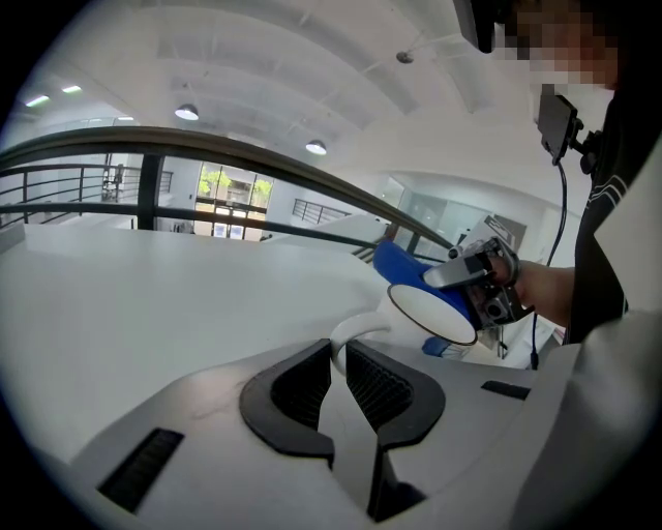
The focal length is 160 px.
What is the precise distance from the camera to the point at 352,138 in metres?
4.333

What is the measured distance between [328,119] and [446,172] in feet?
12.846

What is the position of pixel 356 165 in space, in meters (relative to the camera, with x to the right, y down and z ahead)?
(0.687, -3.090, 4.340)

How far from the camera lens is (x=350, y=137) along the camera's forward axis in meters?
4.397

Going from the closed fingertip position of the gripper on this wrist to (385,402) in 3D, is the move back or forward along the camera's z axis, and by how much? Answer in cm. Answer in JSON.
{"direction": "back", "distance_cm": 4.7}

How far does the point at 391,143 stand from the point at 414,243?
3.751 metres

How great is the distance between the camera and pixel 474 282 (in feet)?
0.458

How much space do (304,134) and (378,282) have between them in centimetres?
670.5

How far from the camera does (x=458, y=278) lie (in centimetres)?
13.5

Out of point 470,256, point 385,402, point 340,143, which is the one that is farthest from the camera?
point 340,143

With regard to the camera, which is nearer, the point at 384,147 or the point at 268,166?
the point at 268,166

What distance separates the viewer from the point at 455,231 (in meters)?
3.986

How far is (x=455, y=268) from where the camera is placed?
138 millimetres

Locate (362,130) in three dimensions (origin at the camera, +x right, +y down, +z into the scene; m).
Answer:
(0.895, -4.227, 4.005)

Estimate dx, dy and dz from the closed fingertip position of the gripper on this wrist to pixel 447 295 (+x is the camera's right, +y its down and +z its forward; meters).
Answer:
(0.114, -0.020, 0.035)

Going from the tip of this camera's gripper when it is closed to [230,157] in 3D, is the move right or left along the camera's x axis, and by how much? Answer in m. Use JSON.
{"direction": "left", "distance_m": 0.332}

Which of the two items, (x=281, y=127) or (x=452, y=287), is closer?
(x=452, y=287)

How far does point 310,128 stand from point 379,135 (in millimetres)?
2484

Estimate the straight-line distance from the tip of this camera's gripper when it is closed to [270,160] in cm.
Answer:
55.0

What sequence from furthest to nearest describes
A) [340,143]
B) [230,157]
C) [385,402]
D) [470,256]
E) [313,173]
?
[340,143] → [313,173] → [230,157] → [470,256] → [385,402]

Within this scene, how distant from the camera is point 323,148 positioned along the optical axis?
3763 millimetres

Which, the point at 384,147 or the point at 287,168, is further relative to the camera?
the point at 384,147

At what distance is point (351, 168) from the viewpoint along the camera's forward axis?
4.508 metres

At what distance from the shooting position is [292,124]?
428.4 cm

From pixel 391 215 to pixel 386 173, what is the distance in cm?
391.1

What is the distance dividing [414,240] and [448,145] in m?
3.007

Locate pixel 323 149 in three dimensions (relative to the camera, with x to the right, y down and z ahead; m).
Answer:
(-0.305, -3.236, 3.803)
